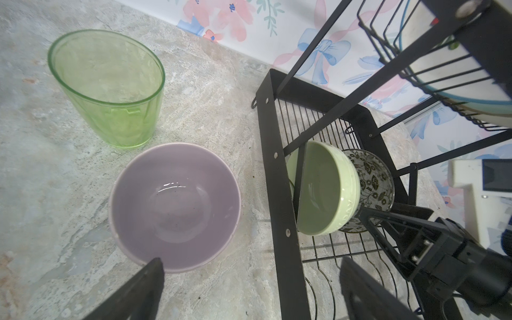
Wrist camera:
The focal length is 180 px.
Query: Lateral shift needed to align the end effector with the lavender bowl at (175,200)?
Result: 90 millimetres to the left
Query: left/right distance from the fingertips to the translucent green tumbler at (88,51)
Result: 151 millimetres to the left
Query: left shift needed to align gripper with the dish rack at (303,112)? Yes or no?
Result: No
Query: What is the current distance between the fingertips and the pale green bowl at (336,197)?
Result: Around 144 millimetres
